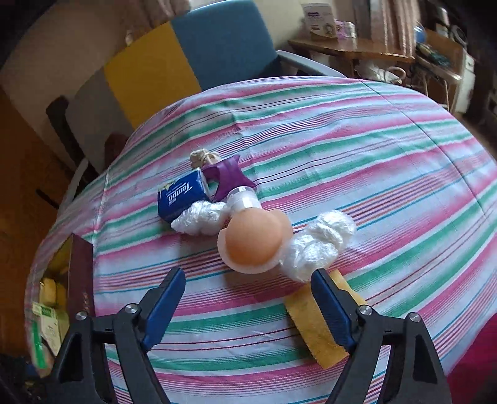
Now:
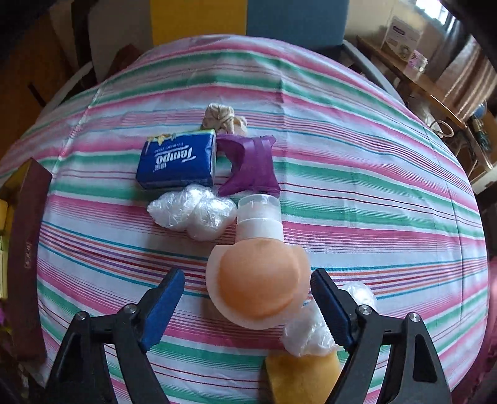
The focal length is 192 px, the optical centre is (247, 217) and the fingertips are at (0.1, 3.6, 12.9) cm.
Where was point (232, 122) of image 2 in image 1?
[208, 157]
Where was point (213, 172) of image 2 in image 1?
[207, 192]
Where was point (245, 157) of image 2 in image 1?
[221, 172]
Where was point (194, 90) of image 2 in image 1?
[179, 149]
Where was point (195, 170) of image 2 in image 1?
[195, 195]
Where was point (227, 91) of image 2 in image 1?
[200, 140]
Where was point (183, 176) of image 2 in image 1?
[189, 202]
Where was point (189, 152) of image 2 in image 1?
[187, 186]
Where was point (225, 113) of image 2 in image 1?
[202, 154]
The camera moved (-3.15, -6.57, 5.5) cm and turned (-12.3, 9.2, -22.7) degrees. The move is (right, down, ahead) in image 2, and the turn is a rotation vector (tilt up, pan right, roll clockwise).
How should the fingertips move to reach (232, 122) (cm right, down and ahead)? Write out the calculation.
In image 1: (208, 157)
Lens distortion: too large to triangulate
Depth: about 17.2 cm
Right of the camera: about -1.5 cm
Down from the camera: about -9.4 cm
Offset = (right, down, depth) - fingertips = (-1.5, -9.4, 17.2) - (0.1, 3.6, 12.9) = (-1.6, -13.0, 4.3) cm
If I closed now, would that point be between the fingertips? no
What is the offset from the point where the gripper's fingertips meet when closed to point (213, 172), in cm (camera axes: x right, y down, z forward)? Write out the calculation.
In image 1: (207, 192)
Lens distortion: small
With the camera's turn undone = (207, 192) rotated by (12.3, -9.2, 22.7) degrees = (194, 125)
Shift in y = 125 - 172 = -47 px
Pixels from centre = 125 - 217 = -92 px
Depth = (focal length * move down - pixels from centre * move ahead) / shift = (192 * (-6.57) - (-92) * 5.5) / (-47) = (-1261.44 - (-506)) / (-47) = -755.44 / (-47) = 16.1 cm
Right of the camera: about -2.9 cm
Down from the camera: about -3.9 cm
Offset = (right, down, depth) - fingertips = (-2.9, -3.9, 16.1) - (0.1, 3.6, 12.9) = (-3.0, -7.5, 3.2) cm
If I closed now, would that point be between the fingertips? no
